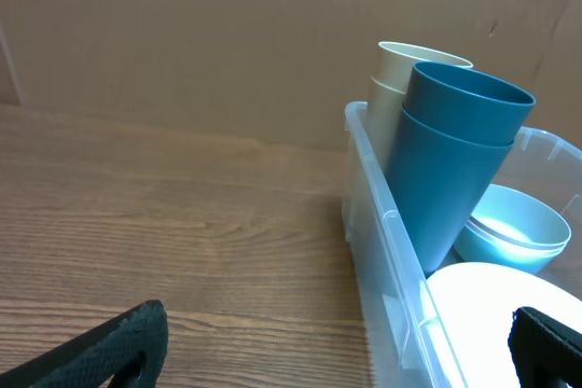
Q1. Follow the gripper's pointing line: does it get within 4 cm of the blue cups seen at (454, 162)?
Options: No | Yes
A1. No

Q2. What's the along-axis gap between the gripper tips and the blue cups seen at (454, 162)?
Options: 30 cm | 16 cm
A2. 16 cm

